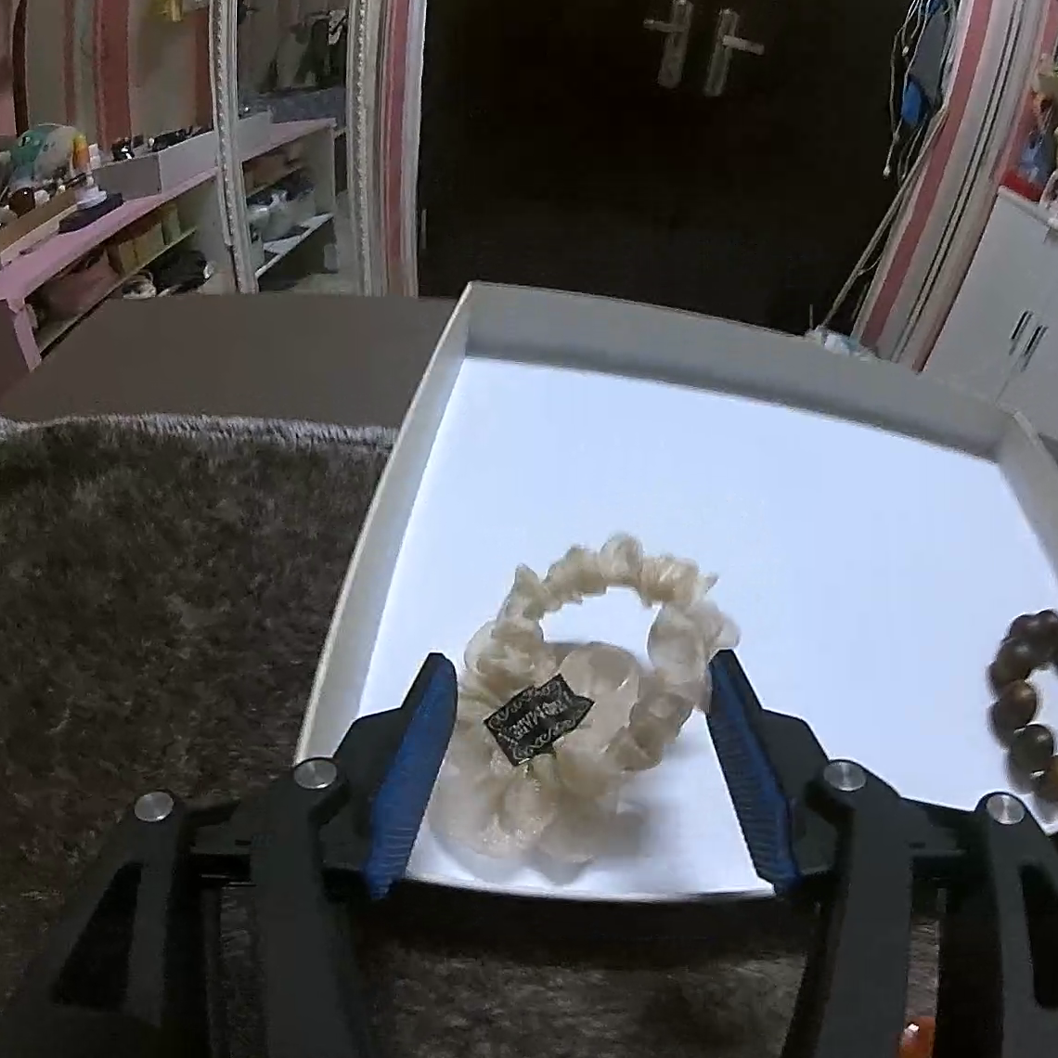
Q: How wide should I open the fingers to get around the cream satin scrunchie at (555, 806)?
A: 5.7 centimeters
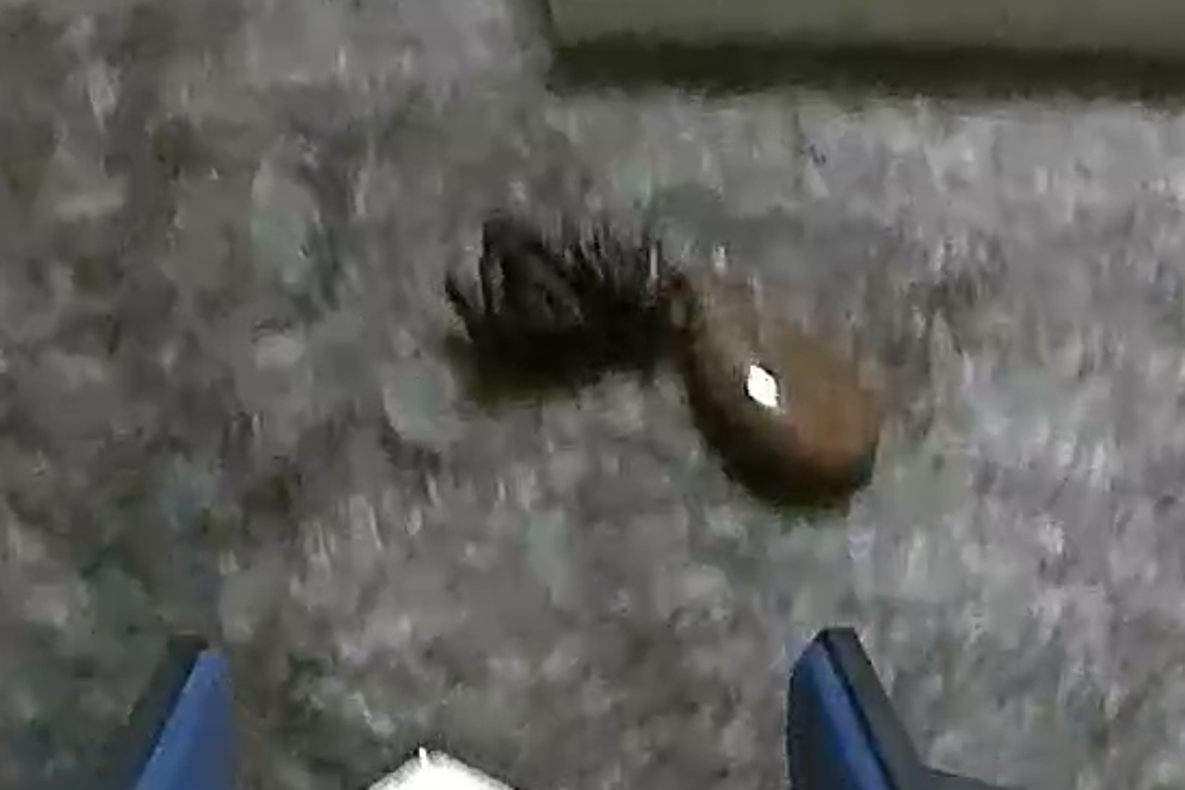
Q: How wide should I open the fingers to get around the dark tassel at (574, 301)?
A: 2.4 centimeters
